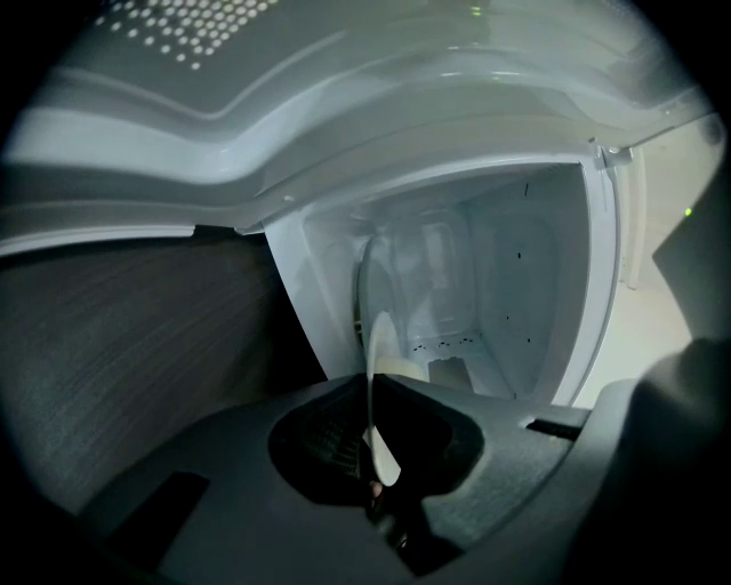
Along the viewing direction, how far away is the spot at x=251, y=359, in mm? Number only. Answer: 91
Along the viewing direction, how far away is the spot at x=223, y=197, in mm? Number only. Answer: 62
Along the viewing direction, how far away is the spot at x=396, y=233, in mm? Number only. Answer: 334
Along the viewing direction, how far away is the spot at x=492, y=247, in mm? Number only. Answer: 229
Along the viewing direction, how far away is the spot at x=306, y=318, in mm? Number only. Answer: 115
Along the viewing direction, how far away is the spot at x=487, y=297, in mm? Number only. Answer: 279
